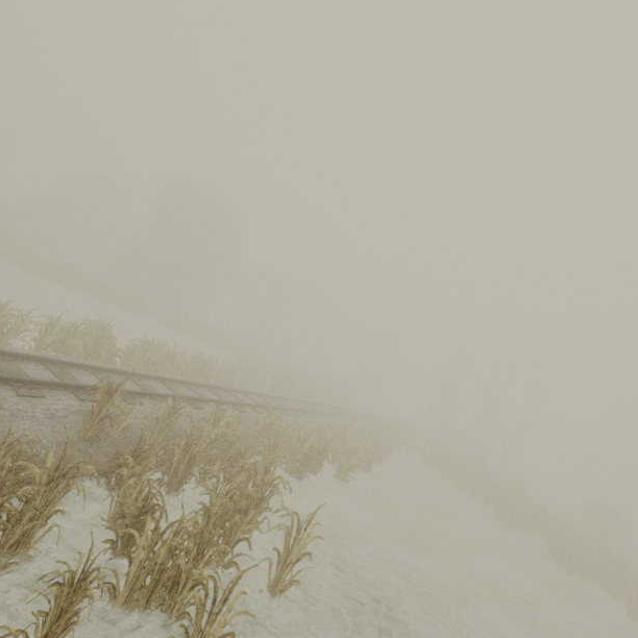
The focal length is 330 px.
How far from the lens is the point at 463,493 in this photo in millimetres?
22780

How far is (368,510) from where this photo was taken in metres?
12.7

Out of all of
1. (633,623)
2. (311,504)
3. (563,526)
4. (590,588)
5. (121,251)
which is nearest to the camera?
(311,504)

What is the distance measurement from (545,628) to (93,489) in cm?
1342

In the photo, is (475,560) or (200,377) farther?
(200,377)

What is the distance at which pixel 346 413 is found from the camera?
90.6ft

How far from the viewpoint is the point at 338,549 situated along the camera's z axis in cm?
899

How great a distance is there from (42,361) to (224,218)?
27808mm

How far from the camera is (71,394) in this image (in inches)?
316

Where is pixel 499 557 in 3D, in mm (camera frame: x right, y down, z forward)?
(7860, 10346, 14264)

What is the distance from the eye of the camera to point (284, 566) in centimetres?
594

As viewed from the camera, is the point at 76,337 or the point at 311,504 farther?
the point at 76,337

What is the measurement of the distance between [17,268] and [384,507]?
99.6 ft

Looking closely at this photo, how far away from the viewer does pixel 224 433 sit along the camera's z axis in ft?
31.1

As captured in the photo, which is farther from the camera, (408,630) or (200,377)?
(200,377)

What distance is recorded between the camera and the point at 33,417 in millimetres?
6703

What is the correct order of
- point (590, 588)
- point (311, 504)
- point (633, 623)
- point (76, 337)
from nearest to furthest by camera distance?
point (311, 504) → point (76, 337) → point (633, 623) → point (590, 588)
